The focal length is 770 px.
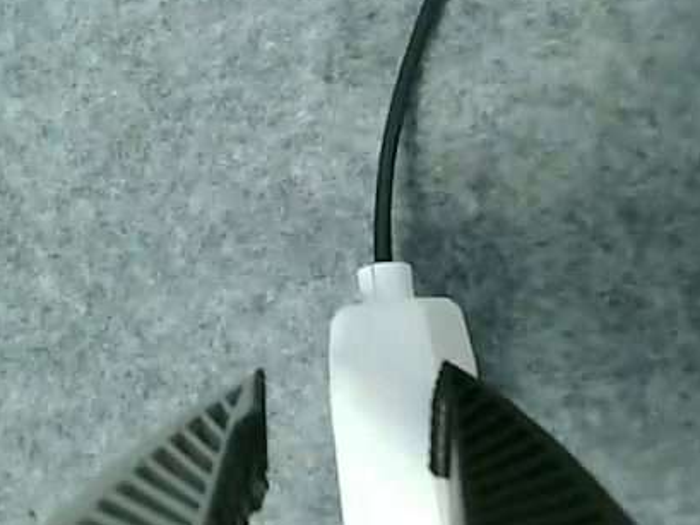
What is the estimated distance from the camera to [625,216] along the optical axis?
0.497ft

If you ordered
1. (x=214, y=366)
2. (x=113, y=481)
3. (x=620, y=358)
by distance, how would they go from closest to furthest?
(x=113, y=481), (x=620, y=358), (x=214, y=366)

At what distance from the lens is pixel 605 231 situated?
0.153 metres

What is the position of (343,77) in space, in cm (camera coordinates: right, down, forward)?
(-0.2, -4.1, 17.2)

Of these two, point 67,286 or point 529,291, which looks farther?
point 67,286

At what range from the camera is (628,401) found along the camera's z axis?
0.496ft

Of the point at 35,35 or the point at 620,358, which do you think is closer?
the point at 620,358

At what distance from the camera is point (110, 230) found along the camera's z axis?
0.193 meters

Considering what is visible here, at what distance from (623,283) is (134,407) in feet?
0.388

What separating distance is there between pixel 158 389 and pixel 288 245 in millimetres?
49

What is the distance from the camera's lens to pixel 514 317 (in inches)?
6.25

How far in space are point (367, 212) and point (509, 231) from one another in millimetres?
31

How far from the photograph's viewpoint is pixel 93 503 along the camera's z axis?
0.308ft

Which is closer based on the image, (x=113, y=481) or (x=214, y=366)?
(x=113, y=481)

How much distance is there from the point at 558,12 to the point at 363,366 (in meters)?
0.082

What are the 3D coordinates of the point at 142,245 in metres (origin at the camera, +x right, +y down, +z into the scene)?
(-0.051, -0.004, 0.189)

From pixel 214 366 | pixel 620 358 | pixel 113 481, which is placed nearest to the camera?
pixel 113 481

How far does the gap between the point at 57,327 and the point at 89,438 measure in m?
0.030

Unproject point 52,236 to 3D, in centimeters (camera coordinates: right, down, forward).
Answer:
(-7.7, -0.7, 19.9)

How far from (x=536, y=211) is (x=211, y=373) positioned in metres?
0.084

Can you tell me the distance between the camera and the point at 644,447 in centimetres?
15.0

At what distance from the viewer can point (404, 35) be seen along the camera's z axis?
0.167 meters

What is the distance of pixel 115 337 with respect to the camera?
0.192 meters
